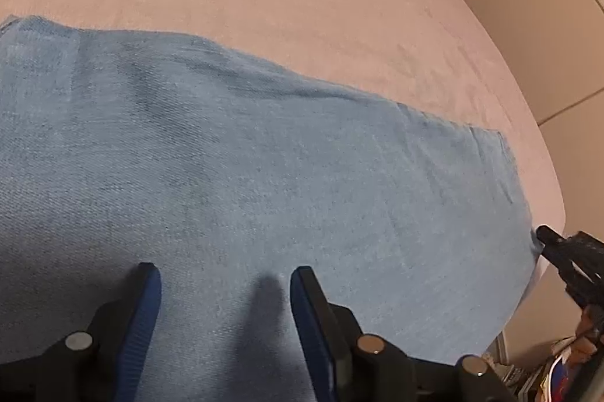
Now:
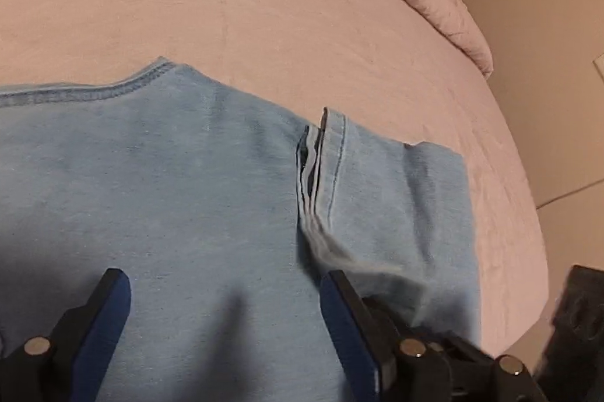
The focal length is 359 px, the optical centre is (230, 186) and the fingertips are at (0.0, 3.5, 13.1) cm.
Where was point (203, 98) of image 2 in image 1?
[62, 53]
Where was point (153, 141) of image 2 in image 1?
out of view
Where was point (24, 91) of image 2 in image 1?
out of view
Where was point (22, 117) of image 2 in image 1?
out of view
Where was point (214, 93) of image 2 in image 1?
[77, 44]
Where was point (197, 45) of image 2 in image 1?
out of view
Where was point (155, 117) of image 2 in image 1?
out of view
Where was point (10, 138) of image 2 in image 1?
out of view
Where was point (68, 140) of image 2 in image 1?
out of view
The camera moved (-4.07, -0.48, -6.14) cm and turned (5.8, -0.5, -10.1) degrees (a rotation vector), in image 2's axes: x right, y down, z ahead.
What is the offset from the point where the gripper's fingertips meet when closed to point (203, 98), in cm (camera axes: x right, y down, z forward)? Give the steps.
Match in image 1: (62, 53)
Lens distortion: too large to triangulate
Depth by eye ≈ 18.4 cm
Right of the camera = (x - centre x) * depth / focal length = (203 - 230) * 18.4 / 359 = -1.4 cm
Down from the camera = (y - centre y) * depth / focal length = (98 - 186) * 18.4 / 359 = -4.5 cm
From the fingertips = (right, down, depth) - fingertips = (-1.4, -4.5, 18.4) - (0.0, 3.5, 13.1) = (-1.4, -8.0, 5.3) cm
Would the fingertips close on that exact spot? no
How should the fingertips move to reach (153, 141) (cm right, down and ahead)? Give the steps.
Match in image 1: out of view, so can't triangulate
Depth by eye ≈ 16.9 cm
Right of the camera = (x - centre x) * depth / focal length = (153 - 230) * 16.9 / 359 = -3.6 cm
Down from the camera = (y - centre y) * depth / focal length = (141 - 186) * 16.9 / 359 = -2.1 cm
From the fingertips = (right, down, depth) - fingertips = (-3.6, -2.1, 16.9) - (0.0, 3.5, 13.1) = (-3.6, -5.6, 3.8) cm
Would the fingertips close on that exact spot? no
